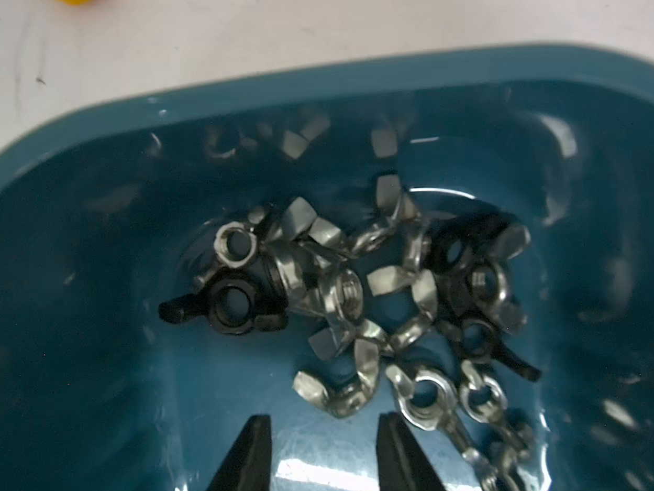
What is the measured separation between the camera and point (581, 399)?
112mm

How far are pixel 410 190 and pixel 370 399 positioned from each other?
0.218 ft

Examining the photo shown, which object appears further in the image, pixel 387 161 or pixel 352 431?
pixel 352 431

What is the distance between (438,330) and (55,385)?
113mm

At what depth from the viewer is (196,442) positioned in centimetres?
12.9

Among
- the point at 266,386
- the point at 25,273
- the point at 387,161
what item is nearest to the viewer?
the point at 25,273

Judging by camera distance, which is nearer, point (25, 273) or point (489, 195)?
point (25, 273)

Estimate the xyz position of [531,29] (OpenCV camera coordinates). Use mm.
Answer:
(68, -67, 115)

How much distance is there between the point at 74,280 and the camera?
0.313 feet

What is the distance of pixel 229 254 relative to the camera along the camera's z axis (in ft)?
0.385

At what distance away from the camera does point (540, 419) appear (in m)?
0.123

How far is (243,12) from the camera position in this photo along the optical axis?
4.65 inches

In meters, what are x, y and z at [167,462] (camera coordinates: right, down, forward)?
(-0.058, 0.074, 0.129)

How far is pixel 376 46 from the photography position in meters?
0.118

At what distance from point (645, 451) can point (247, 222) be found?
0.125 m

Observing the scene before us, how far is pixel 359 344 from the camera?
4.54 inches

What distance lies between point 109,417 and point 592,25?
19.7 cm

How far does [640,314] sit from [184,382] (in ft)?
0.453

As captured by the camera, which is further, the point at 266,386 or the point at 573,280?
the point at 266,386

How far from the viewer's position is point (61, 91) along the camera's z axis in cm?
12.3

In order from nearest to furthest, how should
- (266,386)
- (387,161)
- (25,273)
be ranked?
1. (25,273)
2. (387,161)
3. (266,386)

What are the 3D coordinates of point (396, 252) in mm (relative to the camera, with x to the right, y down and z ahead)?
(23, 2, 118)

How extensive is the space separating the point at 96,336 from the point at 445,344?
0.367ft
